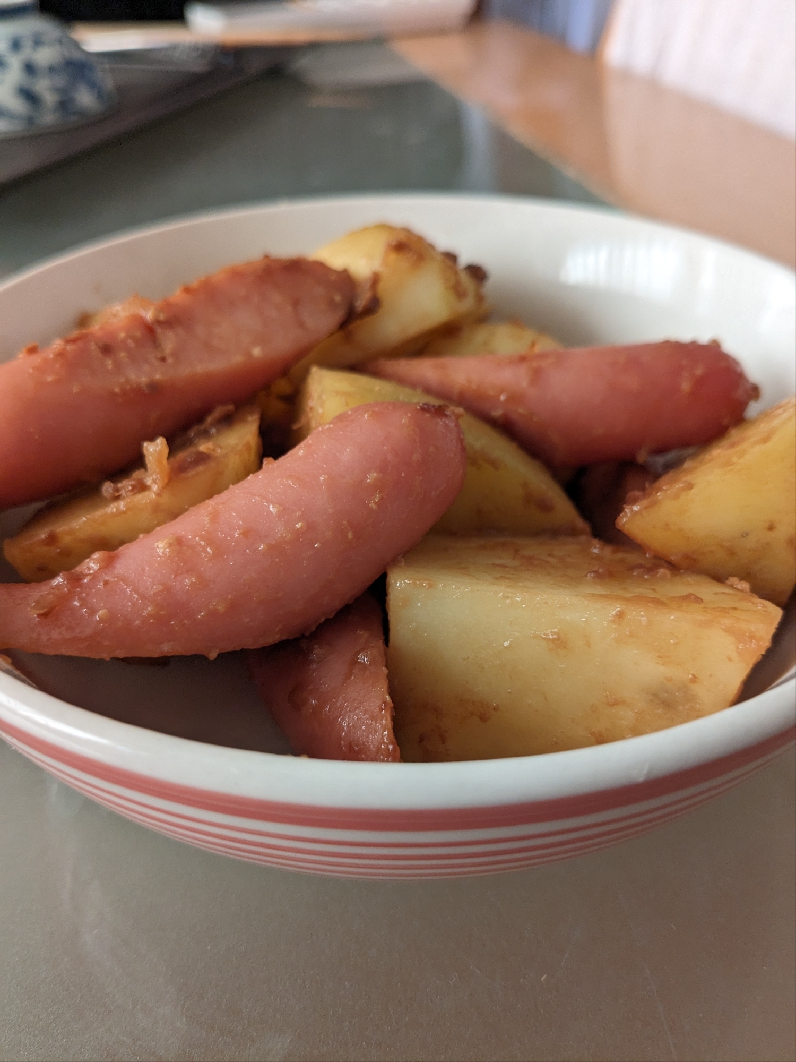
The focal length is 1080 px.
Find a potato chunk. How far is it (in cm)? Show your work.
Pixel: (556, 647)
Endpoints: (387, 653), (769, 637)
Size in the image = sqrt((769 - 387)^2 + (653 - 637)^2) = 382 px
Physical size: about 4.3 cm
Depth = focal length * physical size / size in the image = 1080 * 4.3 / 382 = 12.2 cm
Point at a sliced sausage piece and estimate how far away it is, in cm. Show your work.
Pixel: (592, 395)
Endpoints: (363, 366), (748, 401)
Size in the image = sqrt((748 - 363)^2 + (401 - 366)^2) = 387 px
Physical size: about 5.4 cm
Depth = focal length * physical size / size in the image = 1080 * 5.4 / 387 = 15.1 cm
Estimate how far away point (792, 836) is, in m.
0.132
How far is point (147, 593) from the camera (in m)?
0.119
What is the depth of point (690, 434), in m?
0.150
